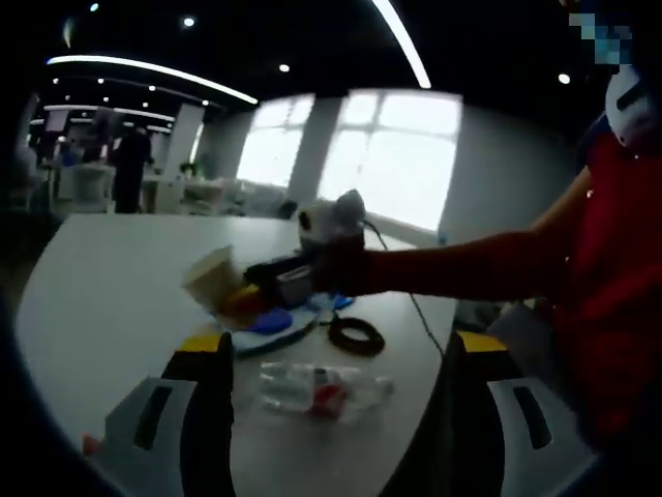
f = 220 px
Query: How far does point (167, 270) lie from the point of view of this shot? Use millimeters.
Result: It's about 401 millimeters away.
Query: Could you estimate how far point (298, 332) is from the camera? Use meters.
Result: About 0.369 meters.
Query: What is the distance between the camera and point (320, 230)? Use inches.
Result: The camera is 9.5 inches from point (320, 230).
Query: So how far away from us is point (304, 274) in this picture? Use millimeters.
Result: Close to 220 millimeters.
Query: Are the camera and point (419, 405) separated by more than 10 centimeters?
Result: Yes
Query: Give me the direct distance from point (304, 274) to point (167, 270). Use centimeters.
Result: 41.8 centimeters or so.
